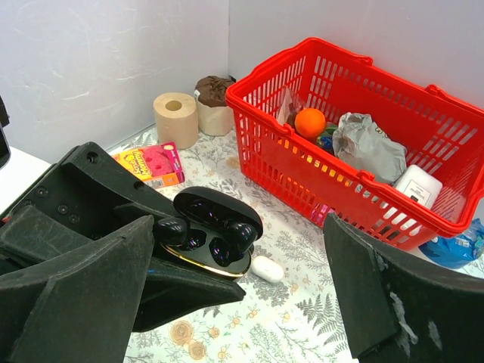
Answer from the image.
The blue packet @ column 454, row 252 vs the toilet roll @ column 175, row 109, which is nearer the lens? Answer in a sentence.
Measured from the camera, the closer of the blue packet @ column 454, row 252 and the toilet roll @ column 175, row 109 is the blue packet.
How wide is the toilet roll @ column 175, row 109, so I know how far to open the claw? Answer in a sentence.
The span of the toilet roll @ column 175, row 109 from edge to edge is 106 millimetres.
Looking at this photo, what's the depth of the red basket @ column 439, row 128? Answer in a sentence.
The scene depth at the red basket @ column 439, row 128 is 625 millimetres.
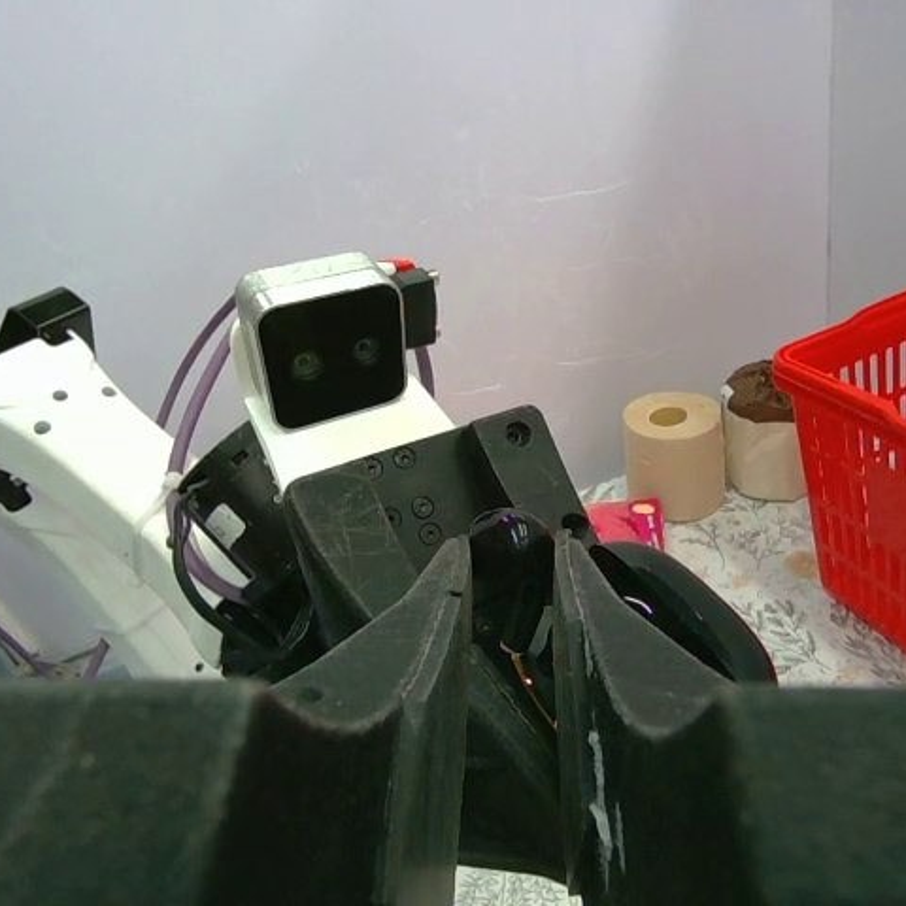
Looking at this photo, what's the depth of the toilet roll @ column 674, row 429? Answer in a sentence.
The scene depth at the toilet roll @ column 674, row 429 is 766 millimetres.
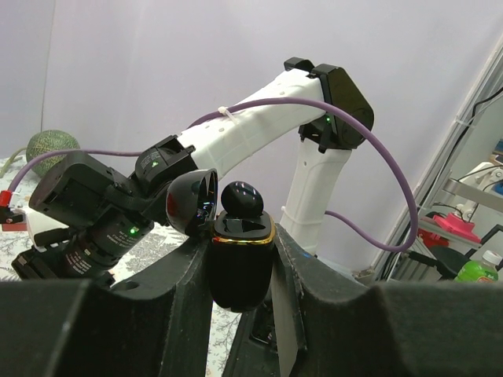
Looking at this photo, what's the depth of the lid @ column 490, row 255? Answer in a sentence.
The scene depth at the lid @ column 490, row 255 is 647 millimetres.
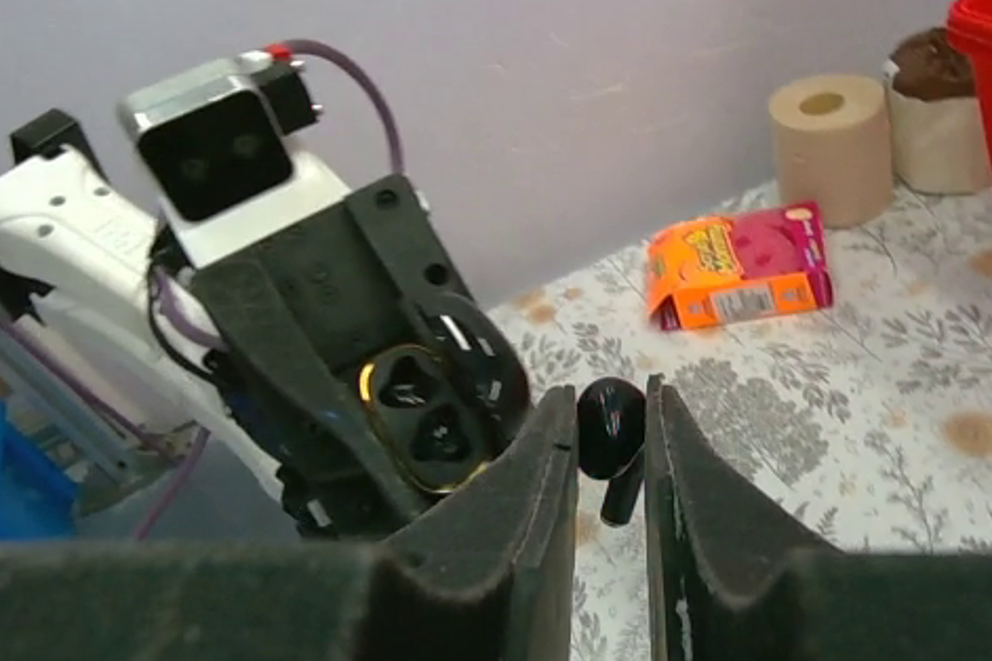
Looking at this photo, what's the depth of the toilet roll @ column 828, row 118? Answer in a sentence.
The scene depth at the toilet roll @ column 828, row 118 is 725 millimetres.
